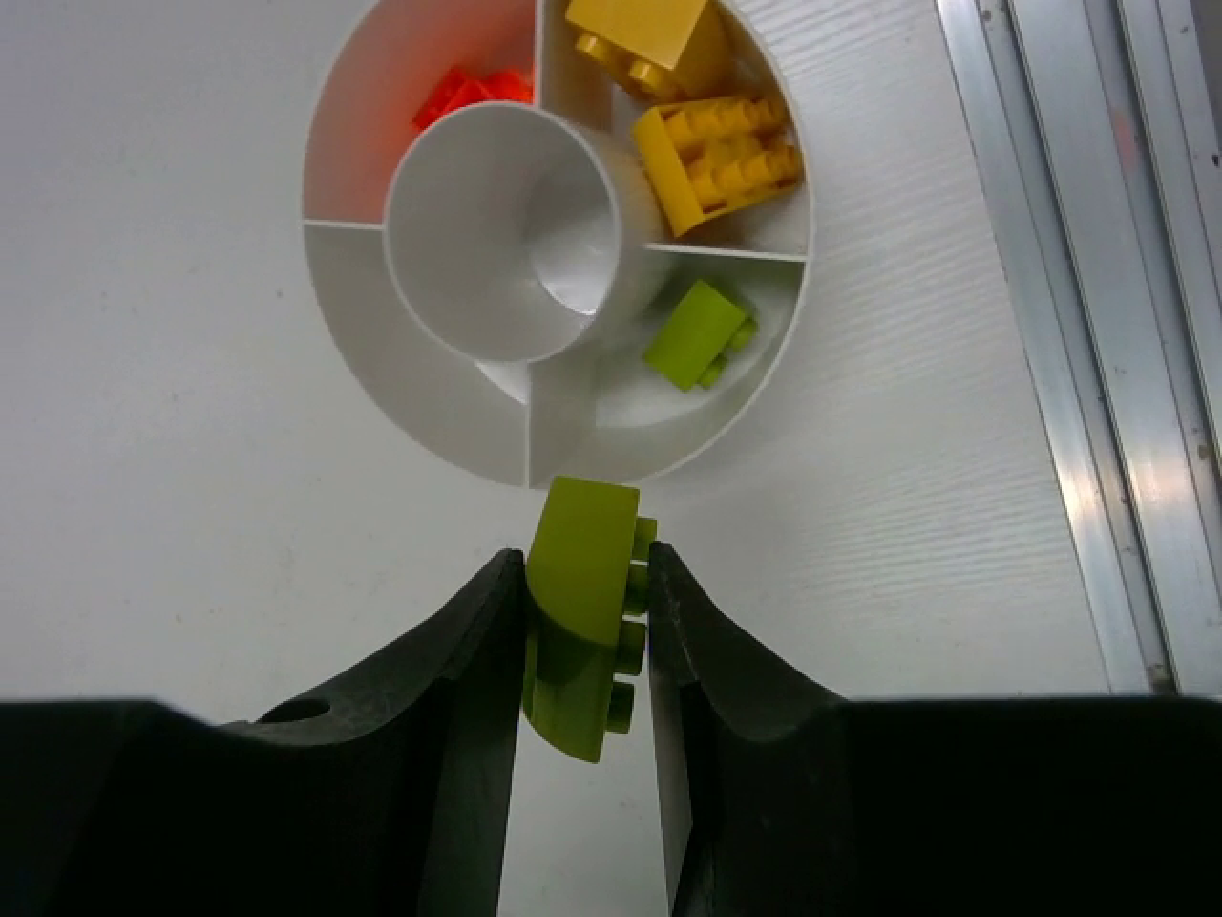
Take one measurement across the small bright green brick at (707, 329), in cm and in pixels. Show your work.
True size ≈ 3.1 cm
Edge pixels: (670, 379), (730, 300)
Apparent size = √((730 − 670)² + (379 − 300)²) = 99 px
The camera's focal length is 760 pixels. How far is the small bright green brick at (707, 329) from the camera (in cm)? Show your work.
Depth = focal length × true size ÷ apparent size = 760 × 3.1 ÷ 99 = 23.8 cm
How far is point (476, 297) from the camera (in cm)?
22.4
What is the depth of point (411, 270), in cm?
19.7
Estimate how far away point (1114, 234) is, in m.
0.262
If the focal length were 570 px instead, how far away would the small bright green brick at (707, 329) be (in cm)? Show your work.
Depth = focal length × true size ÷ apparent size = 570 × 3.1 ÷ 99 = 17.8 cm
